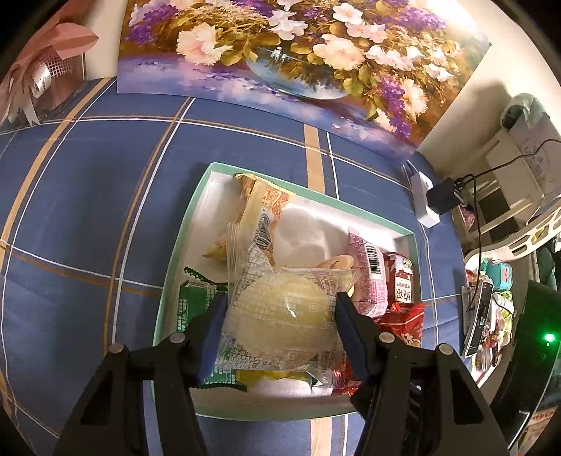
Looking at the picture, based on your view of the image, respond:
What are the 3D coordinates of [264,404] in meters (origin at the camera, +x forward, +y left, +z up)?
(0.159, 0.015, -0.153)

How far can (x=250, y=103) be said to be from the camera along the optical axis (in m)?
0.295

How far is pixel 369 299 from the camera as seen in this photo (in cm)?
19.3

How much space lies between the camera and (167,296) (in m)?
0.157

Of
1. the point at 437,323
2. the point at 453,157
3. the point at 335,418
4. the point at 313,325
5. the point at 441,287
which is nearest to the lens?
the point at 313,325

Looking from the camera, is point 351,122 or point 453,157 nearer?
point 351,122

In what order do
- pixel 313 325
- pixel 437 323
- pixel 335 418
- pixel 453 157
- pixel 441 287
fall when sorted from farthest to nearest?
1. pixel 453 157
2. pixel 441 287
3. pixel 437 323
4. pixel 335 418
5. pixel 313 325

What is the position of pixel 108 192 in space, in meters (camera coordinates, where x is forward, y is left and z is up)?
(0.181, 0.192, 0.054)

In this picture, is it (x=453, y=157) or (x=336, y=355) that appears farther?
(x=453, y=157)

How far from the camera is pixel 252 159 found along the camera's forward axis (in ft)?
0.858

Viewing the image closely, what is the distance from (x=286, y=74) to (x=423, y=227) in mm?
360

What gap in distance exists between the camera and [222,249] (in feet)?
0.582

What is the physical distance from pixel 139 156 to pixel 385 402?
0.302m

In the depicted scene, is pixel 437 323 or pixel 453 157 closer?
pixel 437 323

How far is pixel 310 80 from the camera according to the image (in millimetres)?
263

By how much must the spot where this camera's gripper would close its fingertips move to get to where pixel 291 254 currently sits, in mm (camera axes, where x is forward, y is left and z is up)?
(96, -13, 20)

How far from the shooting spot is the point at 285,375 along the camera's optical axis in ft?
0.502

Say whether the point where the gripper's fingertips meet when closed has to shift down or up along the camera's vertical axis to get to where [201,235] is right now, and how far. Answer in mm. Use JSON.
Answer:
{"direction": "up", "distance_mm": 40}

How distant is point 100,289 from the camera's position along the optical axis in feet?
0.485

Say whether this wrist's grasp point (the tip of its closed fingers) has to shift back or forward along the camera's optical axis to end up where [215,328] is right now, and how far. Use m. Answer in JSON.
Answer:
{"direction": "back", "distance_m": 0.043}

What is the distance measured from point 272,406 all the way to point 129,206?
0.247 meters

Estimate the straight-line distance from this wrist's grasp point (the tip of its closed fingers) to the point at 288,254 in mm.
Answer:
97

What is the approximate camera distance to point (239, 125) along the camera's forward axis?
278mm

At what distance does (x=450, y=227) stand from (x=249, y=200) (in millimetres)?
485

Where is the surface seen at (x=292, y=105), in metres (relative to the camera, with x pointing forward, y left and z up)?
(0.301, -0.021, 0.220)

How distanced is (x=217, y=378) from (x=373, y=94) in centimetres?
41.8

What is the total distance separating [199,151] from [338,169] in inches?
7.99
